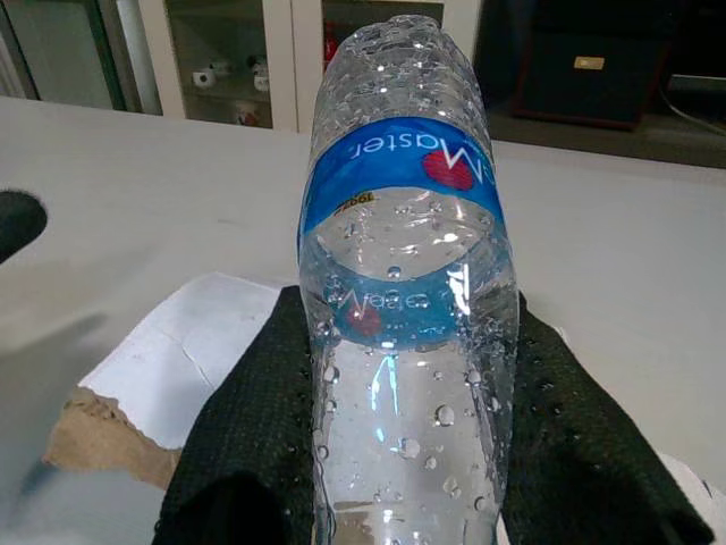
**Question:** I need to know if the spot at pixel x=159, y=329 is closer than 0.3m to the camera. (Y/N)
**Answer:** Y.

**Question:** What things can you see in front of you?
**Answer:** A plastic bottle, black gripper fingers, torn white and brown paper or card, a white table, cabinets with glass doors

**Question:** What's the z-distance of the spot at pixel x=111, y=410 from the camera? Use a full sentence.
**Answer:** The camera depth at the spot at pixel x=111, y=410 is 0.146m.

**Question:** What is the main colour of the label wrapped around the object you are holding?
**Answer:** Blue

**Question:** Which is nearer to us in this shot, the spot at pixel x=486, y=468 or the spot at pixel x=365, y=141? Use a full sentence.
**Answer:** From the camera's viewpoint, the closer of the spot at pixel x=486, y=468 and the spot at pixel x=365, y=141 is the spot at pixel x=486, y=468.

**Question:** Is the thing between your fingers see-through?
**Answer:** Yes, it is made of clear plastic.

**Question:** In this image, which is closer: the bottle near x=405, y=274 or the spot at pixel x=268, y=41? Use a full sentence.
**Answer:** In the depth comparison of the bottle near x=405, y=274 and the spot at pixel x=268, y=41, the closer one is the bottle near x=405, y=274.

